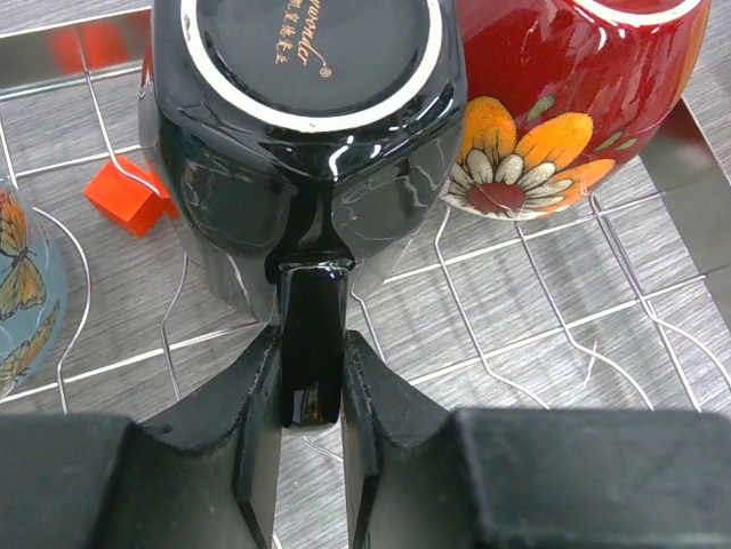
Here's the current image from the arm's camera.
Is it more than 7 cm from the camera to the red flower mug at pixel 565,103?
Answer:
Yes
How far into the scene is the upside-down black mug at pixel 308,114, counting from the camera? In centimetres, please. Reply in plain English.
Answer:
Along the camera's viewing axis, the upside-down black mug at pixel 308,114 is 9.7 cm out.
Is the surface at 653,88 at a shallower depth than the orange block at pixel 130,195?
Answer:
Yes
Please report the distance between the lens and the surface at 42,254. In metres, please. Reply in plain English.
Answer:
The surface at 42,254 appears at a camera distance of 0.143 m.
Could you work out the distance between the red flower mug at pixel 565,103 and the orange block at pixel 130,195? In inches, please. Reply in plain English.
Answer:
The actual distance between the red flower mug at pixel 565,103 and the orange block at pixel 130,195 is close to 6.8 in.
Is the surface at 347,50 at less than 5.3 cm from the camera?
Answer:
No
